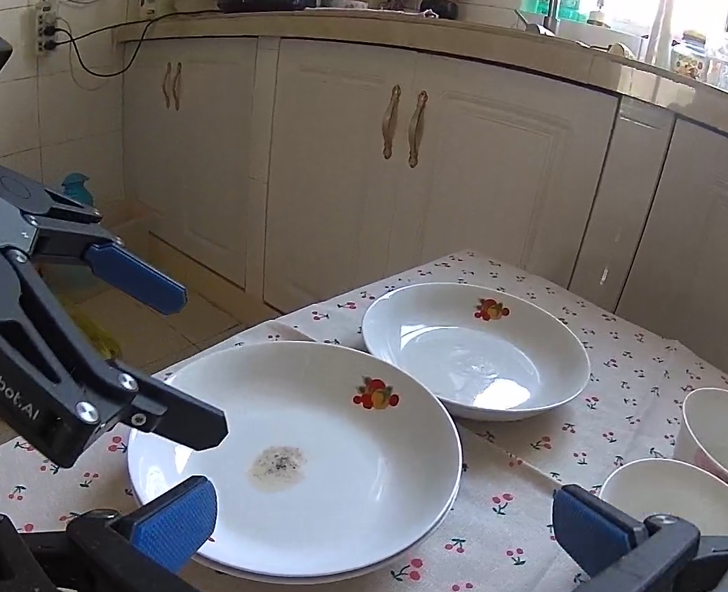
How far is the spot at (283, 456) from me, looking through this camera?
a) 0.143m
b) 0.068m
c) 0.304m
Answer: c
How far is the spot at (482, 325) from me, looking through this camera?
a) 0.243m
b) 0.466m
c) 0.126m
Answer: b
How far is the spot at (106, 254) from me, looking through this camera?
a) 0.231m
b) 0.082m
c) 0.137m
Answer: a
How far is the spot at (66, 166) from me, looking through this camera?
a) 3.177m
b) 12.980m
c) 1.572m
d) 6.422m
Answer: c
